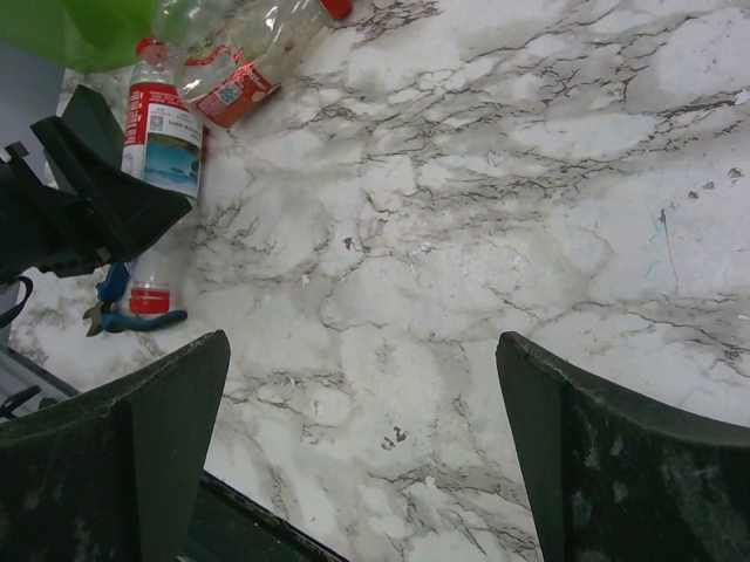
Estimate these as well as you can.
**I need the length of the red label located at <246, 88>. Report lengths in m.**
0.054 m

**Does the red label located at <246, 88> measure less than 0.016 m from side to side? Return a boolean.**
false

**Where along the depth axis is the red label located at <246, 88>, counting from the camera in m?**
0.351 m

